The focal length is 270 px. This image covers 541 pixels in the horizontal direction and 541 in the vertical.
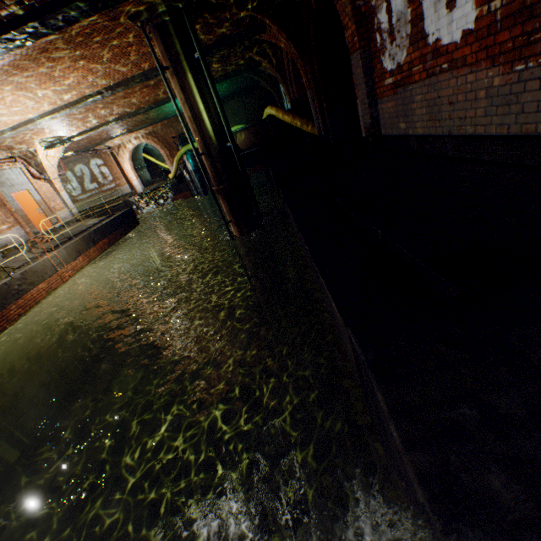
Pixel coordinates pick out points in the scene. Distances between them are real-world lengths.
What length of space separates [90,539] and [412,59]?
11.6 m

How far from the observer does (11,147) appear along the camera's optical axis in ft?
42.5

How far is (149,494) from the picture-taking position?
694 centimetres

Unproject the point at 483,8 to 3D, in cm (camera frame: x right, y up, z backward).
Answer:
(211, 258, -267)

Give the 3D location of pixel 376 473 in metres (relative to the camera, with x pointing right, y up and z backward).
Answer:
(0.90, -1.73, -2.30)

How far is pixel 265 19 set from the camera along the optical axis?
321 inches

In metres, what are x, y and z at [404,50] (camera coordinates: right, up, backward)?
(2.01, 3.30, -4.06)

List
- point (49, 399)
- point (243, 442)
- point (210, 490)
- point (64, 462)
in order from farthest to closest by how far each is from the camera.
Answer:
point (49, 399), point (64, 462), point (243, 442), point (210, 490)

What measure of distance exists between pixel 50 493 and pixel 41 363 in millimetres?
4074

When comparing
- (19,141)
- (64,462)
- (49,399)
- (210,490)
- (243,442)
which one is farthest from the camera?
(19,141)

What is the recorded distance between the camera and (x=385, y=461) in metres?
2.36

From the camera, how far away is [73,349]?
1084 cm

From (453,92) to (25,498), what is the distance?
12.7 metres

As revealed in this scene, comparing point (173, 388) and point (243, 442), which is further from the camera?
point (173, 388)

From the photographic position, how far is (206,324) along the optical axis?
12867 mm

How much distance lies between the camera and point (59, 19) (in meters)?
4.68

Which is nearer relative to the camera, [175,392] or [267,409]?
[267,409]

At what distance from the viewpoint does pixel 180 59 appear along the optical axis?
22.5 feet

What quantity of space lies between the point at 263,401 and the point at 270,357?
1566 mm

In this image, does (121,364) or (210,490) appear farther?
(121,364)

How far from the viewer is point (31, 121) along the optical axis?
9367mm

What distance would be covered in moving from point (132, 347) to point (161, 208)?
48.0 ft

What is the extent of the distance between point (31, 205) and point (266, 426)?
15432 mm
